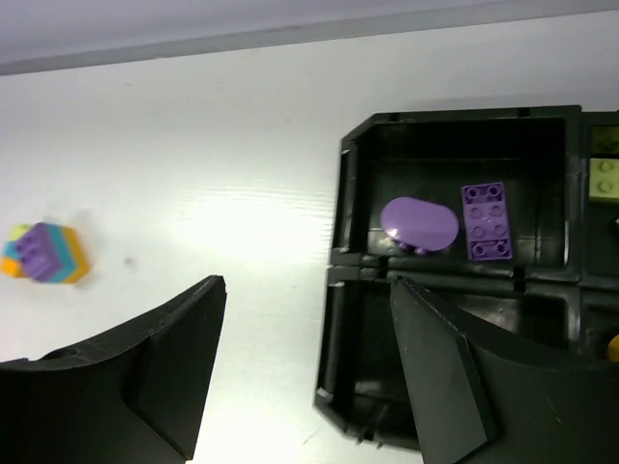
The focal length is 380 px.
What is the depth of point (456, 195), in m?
0.341
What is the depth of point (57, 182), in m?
0.493
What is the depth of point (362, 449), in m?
0.330
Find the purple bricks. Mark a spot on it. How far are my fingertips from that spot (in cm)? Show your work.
Where the fingertips would meet: at (306, 283), depth ≈ 14.9 cm
Purple bricks: at (486, 222), depth ≈ 30.6 cm
Ahead = object depth − fingertip depth = 30.6 − 14.9 = 15.7 cm
Right of the fingertips ≈ 14.5 cm
Down from the fingertips ≈ -2.7 cm
Straight-line distance = √(ahead² + right² + down²) = √(15.7² + 14.5² + (-2.7)²) = 21.5 cm
